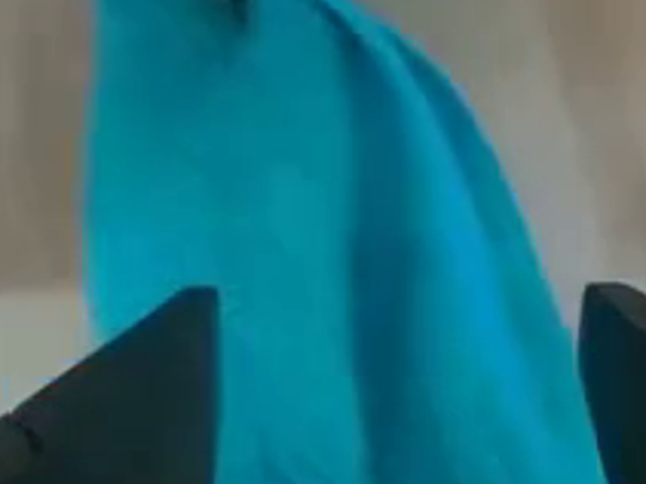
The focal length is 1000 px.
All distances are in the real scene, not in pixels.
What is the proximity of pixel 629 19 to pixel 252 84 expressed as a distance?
73mm

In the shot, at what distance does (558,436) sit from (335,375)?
0.118 ft

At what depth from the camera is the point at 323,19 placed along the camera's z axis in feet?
0.591

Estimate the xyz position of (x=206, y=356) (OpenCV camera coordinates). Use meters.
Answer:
(-0.011, 0.010, 0.092)

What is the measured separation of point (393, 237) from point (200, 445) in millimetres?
80

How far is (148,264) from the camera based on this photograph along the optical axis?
17.4cm

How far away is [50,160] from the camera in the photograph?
202 millimetres

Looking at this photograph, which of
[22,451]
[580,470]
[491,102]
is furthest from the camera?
[491,102]

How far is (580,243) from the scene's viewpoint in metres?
0.176

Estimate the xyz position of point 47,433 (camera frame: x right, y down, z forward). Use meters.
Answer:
(-0.020, 0.013, 0.072)

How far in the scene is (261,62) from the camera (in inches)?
7.11

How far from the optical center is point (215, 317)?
0.338 ft

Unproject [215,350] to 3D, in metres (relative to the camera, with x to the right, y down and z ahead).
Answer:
(-0.010, 0.010, 0.095)

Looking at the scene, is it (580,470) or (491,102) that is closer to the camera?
(580,470)

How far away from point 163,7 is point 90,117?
26mm

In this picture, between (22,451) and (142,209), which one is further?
(142,209)

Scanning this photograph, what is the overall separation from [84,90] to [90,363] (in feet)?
0.431

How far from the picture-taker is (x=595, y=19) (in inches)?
7.46

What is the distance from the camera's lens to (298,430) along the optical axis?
0.159 m

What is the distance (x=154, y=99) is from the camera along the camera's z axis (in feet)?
0.602

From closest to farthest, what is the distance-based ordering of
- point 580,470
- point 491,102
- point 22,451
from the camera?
1. point 22,451
2. point 580,470
3. point 491,102
